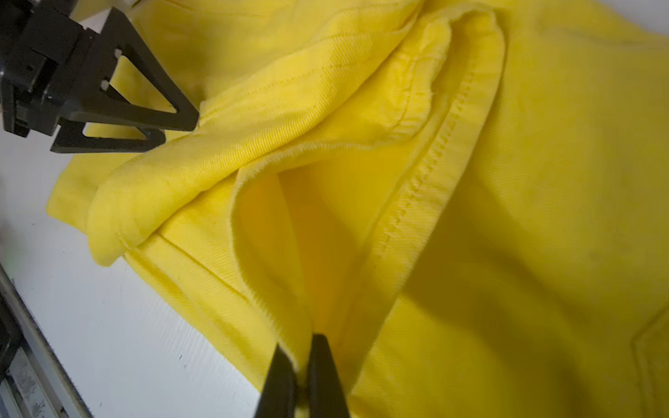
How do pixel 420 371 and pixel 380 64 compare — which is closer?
pixel 420 371

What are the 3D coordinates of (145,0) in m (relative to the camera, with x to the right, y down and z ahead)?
(-0.162, -0.168, 0.237)

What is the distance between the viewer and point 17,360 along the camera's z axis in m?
0.263

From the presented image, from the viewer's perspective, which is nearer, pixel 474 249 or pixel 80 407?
pixel 474 249

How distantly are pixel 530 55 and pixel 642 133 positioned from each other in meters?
0.054

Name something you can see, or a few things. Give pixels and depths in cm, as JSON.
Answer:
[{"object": "trousers", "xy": [569, 146], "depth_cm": 14.8}]

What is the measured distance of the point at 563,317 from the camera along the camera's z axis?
0.144 m

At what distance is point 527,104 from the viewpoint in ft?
0.517

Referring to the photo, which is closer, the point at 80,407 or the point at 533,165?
the point at 533,165

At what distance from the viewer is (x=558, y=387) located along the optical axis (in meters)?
0.143

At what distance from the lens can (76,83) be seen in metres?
0.159

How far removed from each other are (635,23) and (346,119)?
0.469 ft

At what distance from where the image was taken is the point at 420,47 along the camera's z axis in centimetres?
16.8

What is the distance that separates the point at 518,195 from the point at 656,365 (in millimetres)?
70

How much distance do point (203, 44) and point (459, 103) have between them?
0.219 metres

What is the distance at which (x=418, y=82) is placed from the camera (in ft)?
0.539

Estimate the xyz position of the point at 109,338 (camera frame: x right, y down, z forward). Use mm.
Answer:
(-171, 91, 228)

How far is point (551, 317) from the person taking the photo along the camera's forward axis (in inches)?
5.73
